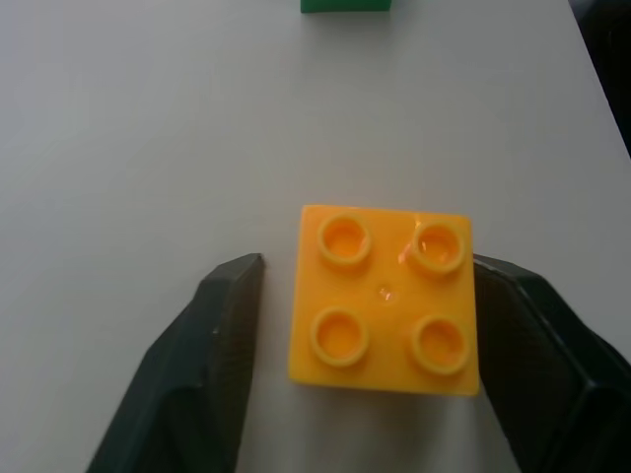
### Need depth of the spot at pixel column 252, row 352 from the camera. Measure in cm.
8.7 cm

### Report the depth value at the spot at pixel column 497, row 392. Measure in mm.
81 mm

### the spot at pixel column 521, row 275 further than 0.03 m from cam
yes

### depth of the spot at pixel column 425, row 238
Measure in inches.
3.2 in

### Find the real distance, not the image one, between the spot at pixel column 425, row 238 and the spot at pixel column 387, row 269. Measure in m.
0.011 m

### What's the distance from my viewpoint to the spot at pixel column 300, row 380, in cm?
7.4 cm

